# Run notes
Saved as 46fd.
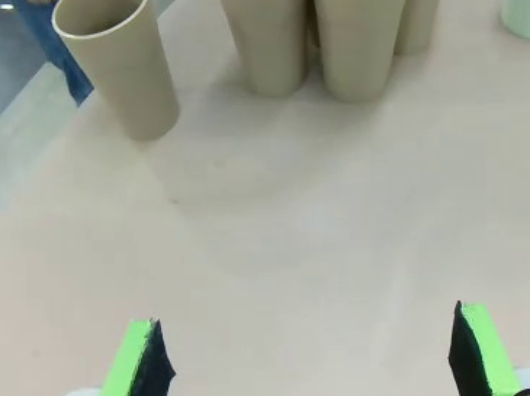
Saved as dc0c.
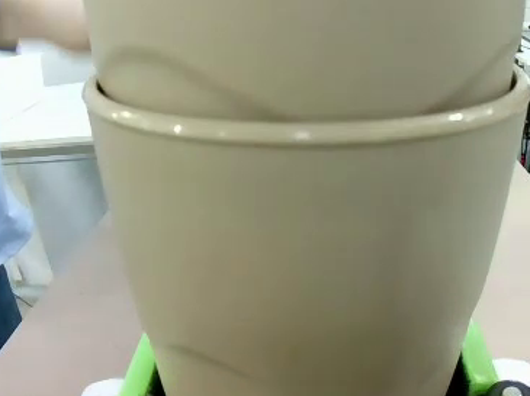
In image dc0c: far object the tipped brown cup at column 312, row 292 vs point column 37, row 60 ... point column 37, row 60
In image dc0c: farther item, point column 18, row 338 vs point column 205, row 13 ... point column 18, row 338
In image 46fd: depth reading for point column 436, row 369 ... 39.6 centimeters
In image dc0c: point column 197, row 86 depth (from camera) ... 6.2 centimeters
